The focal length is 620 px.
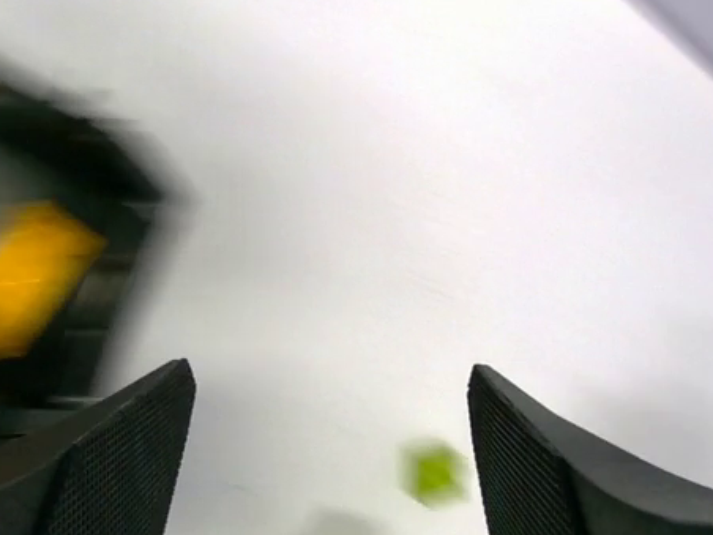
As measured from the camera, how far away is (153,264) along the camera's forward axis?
1.021 feet

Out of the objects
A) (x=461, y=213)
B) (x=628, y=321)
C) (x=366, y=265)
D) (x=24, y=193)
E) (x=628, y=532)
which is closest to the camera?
(x=628, y=532)

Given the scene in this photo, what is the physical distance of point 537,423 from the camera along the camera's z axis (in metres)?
0.102

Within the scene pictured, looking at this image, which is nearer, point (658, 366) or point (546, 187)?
point (546, 187)

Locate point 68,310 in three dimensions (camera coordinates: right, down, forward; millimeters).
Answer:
(-126, 19, 267)

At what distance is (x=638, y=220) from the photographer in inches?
20.93

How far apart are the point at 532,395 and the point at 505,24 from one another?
27.1 centimetres

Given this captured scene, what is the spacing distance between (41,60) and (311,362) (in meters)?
0.206

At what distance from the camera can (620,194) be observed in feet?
1.699

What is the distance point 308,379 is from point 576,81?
1.027 feet

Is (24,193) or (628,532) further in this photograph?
(24,193)

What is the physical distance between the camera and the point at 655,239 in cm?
54.7

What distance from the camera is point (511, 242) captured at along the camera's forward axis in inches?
17.73

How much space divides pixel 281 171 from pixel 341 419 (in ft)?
0.499

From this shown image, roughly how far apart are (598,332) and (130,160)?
395mm

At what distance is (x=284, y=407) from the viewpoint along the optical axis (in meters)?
0.353

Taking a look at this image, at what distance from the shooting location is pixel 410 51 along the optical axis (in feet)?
1.297

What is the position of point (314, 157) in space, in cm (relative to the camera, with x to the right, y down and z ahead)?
(-2.4, -6.3, 36.0)

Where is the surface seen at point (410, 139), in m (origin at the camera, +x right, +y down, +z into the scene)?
(0.035, -0.081, 0.397)

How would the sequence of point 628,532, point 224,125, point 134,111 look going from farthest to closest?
point 224,125 → point 134,111 → point 628,532

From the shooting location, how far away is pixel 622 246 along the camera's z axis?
0.521 meters

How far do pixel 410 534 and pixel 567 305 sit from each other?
213 millimetres

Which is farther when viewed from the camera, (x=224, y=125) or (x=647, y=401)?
(x=647, y=401)
